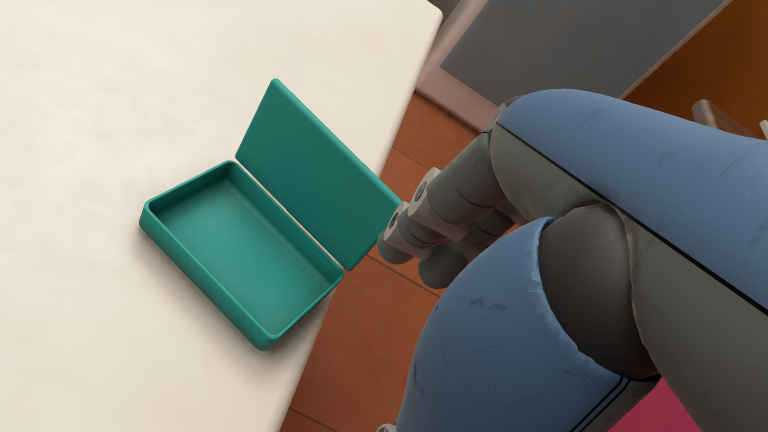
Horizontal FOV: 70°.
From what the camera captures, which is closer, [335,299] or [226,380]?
[226,380]

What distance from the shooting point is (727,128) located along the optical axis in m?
1.37

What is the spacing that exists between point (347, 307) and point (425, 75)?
4.230 feet

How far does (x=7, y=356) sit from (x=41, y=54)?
0.28 m

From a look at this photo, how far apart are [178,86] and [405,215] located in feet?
1.23

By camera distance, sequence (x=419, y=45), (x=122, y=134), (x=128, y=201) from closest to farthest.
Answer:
(x=128, y=201) < (x=122, y=134) < (x=419, y=45)

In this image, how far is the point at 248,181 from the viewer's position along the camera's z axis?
1.626ft

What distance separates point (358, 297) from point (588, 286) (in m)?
1.65

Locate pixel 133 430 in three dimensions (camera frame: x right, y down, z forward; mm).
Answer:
(-164, 141, 358)

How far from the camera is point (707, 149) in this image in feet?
0.34

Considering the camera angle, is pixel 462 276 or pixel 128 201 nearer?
pixel 462 276

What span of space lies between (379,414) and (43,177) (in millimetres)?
1280

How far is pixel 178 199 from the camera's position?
0.47 m

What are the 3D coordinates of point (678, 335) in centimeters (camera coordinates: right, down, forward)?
(4.8, 1.9, 8.9)

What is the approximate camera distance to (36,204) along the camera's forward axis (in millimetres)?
412

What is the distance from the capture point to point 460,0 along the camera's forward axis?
2.63m

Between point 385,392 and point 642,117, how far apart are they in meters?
1.55

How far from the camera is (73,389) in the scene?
0.35 meters

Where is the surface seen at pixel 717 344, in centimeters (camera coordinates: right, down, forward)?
(4.9, 1.9, 8.1)

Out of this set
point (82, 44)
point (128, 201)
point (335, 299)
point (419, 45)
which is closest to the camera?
point (128, 201)

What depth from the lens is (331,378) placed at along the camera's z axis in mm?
1525

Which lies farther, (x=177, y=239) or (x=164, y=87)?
(x=164, y=87)

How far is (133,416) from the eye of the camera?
0.36 meters
